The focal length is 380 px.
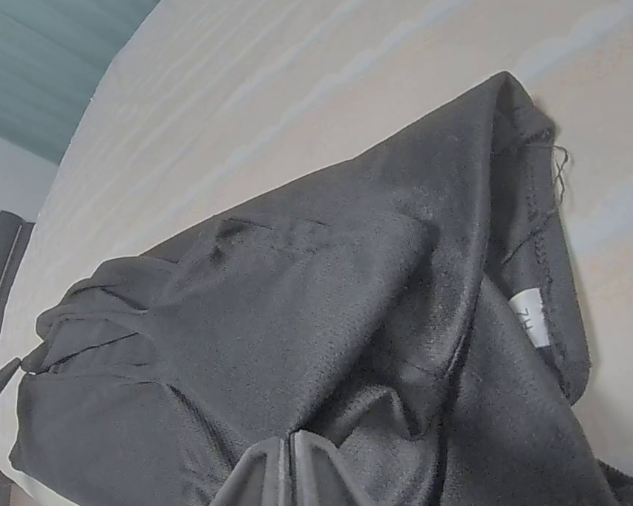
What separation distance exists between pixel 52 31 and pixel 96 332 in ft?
6.435

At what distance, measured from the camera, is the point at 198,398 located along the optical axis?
0.541ft

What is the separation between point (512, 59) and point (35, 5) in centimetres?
209.8

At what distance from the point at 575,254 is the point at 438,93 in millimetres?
100

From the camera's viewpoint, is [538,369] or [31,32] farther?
[31,32]

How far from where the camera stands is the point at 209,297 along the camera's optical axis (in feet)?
0.613

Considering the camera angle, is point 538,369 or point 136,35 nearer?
point 538,369

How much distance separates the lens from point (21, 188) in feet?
6.731

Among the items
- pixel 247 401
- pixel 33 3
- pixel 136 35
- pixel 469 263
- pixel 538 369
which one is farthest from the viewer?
pixel 33 3

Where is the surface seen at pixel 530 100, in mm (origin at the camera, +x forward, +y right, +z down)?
(132, 83, -57)

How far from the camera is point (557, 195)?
123 mm

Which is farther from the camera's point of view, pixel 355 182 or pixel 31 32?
pixel 31 32

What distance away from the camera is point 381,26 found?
22.1 centimetres

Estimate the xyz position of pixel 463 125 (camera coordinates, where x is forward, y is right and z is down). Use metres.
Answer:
(0.128, 0.052, -0.044)

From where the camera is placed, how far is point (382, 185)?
0.506 feet

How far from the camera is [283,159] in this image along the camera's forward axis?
23.7 cm

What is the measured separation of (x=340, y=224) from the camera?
160 millimetres

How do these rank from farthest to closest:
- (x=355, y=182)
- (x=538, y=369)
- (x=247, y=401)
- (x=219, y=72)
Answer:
(x=219, y=72) → (x=355, y=182) → (x=247, y=401) → (x=538, y=369)

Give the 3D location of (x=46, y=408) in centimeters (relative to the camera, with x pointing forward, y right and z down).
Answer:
(33.2, -28.1, 16.7)

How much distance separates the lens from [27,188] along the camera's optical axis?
208.4cm

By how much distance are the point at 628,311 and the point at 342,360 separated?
0.290 ft

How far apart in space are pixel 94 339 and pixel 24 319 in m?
0.521

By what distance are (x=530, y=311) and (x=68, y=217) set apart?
0.774 m
